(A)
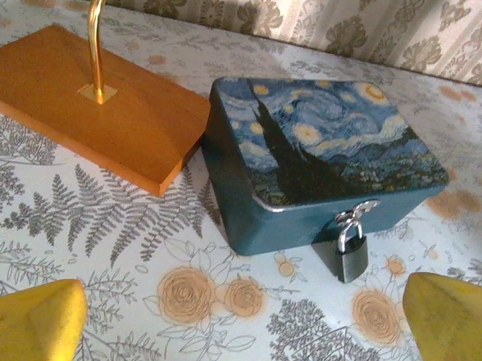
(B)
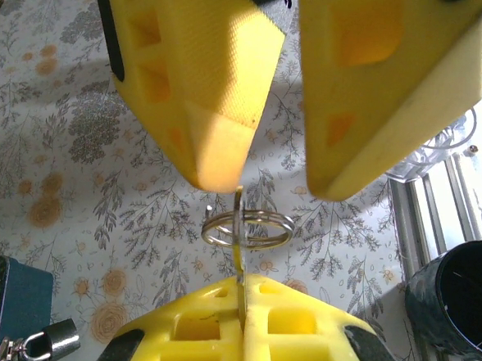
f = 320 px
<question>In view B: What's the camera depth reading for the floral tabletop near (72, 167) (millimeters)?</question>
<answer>roughly 438 mm</answer>
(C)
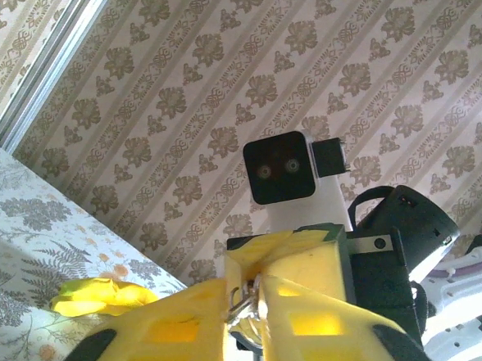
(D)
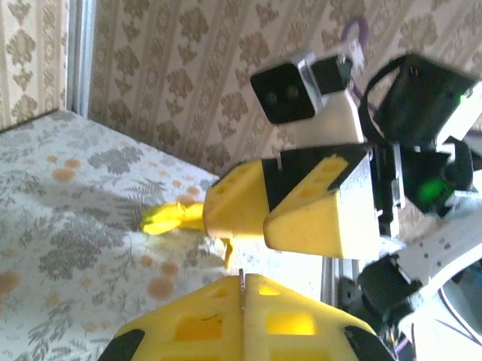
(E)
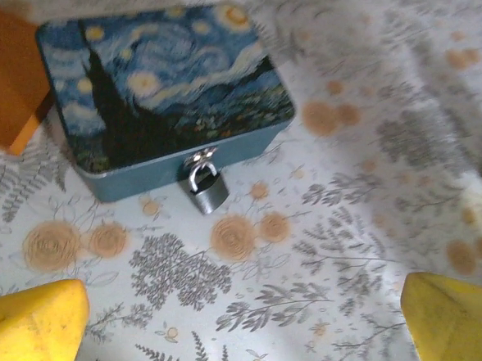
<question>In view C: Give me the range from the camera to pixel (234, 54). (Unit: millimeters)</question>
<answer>roughly 664 mm</answer>
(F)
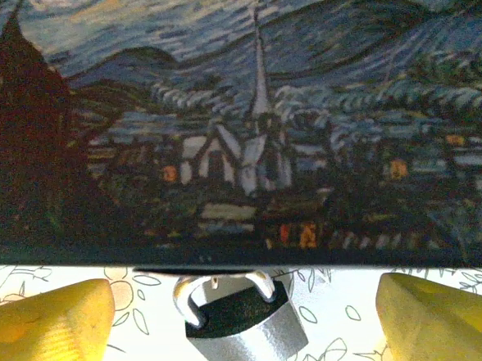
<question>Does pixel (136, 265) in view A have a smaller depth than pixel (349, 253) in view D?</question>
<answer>no</answer>
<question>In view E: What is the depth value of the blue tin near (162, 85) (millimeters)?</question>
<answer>roughly 239 mm</answer>
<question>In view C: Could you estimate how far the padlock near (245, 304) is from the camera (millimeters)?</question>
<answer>roughly 106 mm</answer>
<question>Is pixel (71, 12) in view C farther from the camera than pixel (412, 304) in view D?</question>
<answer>yes</answer>
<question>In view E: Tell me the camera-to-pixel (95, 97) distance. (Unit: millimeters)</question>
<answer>roughly 221 mm</answer>
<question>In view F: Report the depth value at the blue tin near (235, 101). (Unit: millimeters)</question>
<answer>roughly 54 mm</answer>
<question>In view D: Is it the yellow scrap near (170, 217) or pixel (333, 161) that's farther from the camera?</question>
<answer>the yellow scrap near (170, 217)</answer>
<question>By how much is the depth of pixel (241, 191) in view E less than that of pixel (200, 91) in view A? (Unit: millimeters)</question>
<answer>53 mm</answer>
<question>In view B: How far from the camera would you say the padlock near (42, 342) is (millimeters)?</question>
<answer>roughly 311 mm</answer>
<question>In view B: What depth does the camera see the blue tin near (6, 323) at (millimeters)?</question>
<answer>roughly 286 mm</answer>
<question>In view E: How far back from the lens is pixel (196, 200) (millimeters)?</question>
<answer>roughly 274 mm</answer>
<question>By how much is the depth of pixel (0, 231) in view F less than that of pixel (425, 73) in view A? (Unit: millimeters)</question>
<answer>504 mm</answer>
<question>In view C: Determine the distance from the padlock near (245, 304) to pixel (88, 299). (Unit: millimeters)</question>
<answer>roughly 404 mm</answer>
